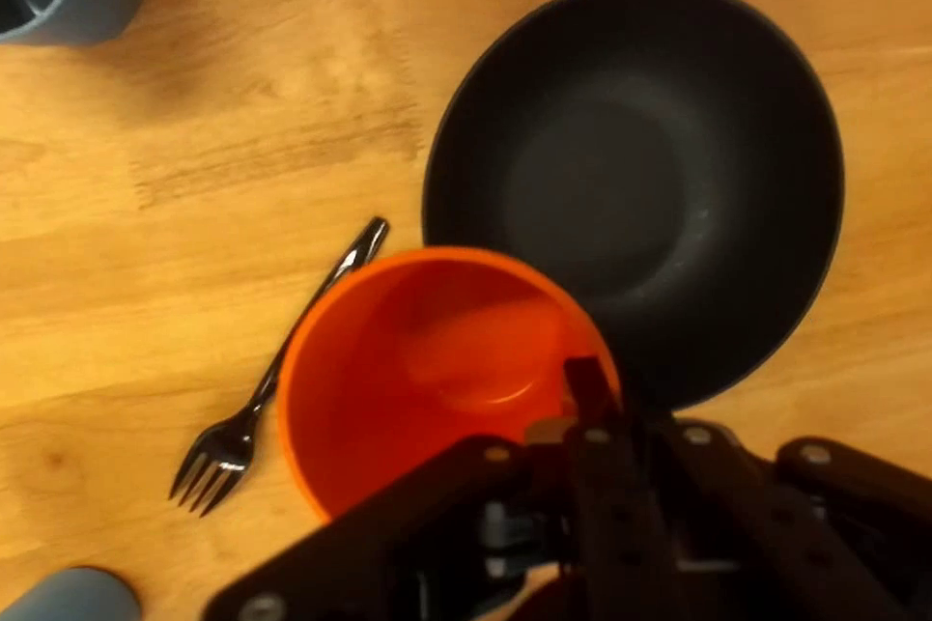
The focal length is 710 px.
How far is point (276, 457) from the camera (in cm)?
36.3
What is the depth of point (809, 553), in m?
0.090
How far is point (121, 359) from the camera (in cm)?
34.5
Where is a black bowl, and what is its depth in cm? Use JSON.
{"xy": [635, 165], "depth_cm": 33.3}
